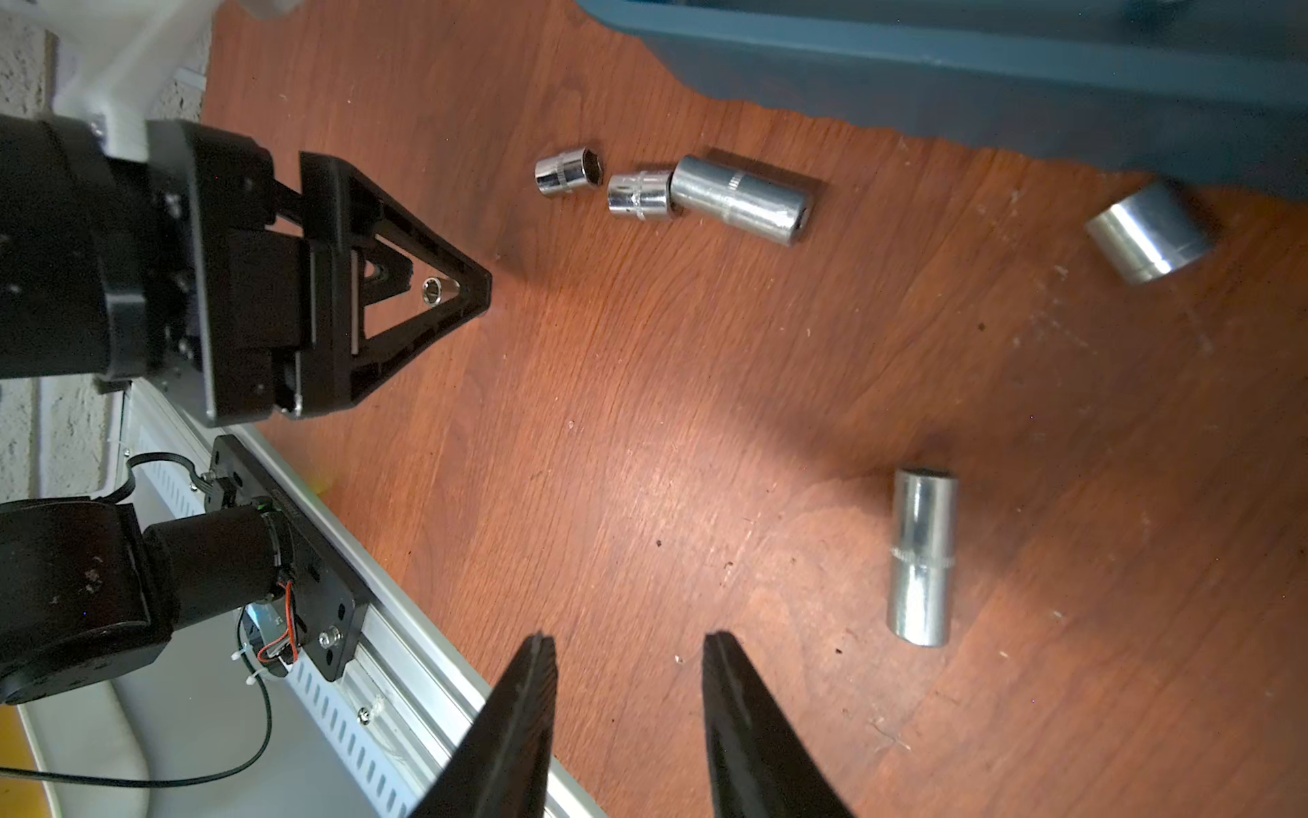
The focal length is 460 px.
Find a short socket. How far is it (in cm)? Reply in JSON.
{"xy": [569, 172], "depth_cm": 18.8}
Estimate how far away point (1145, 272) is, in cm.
11.2
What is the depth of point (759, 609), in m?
0.17
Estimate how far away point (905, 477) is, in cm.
13.7
